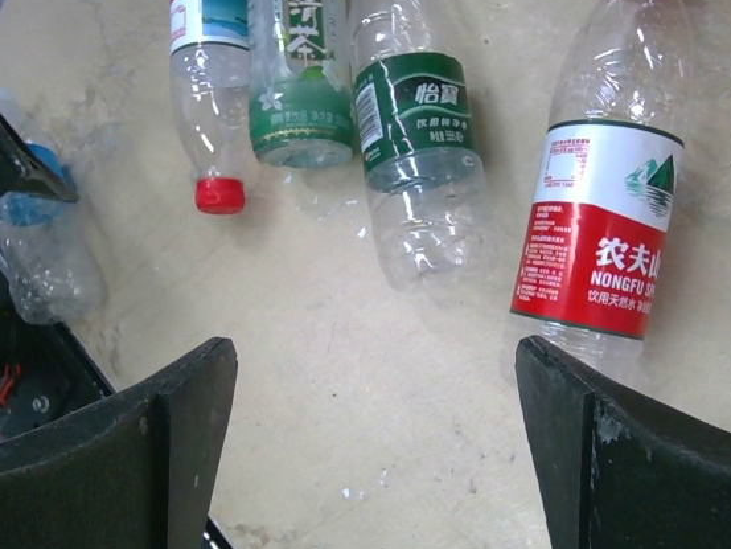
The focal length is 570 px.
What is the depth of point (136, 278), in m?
0.457
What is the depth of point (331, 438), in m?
0.369
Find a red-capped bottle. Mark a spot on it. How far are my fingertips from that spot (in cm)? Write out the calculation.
Where the fingertips would meet: at (375, 346), depth ≈ 15.0 cm
Red-capped bottle: at (586, 285), depth ≈ 24.6 cm
Forward = object depth − fingertip depth = 24.6 − 15.0 = 9.6 cm
Right of the fingertips ≈ 9.0 cm
Down from the fingertips ≈ -1.6 cm
Total distance = √(forward² + right² + down²) = √(9.6² + 9.0² + (-1.6)²) = 13.3 cm
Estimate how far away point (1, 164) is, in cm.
36.1
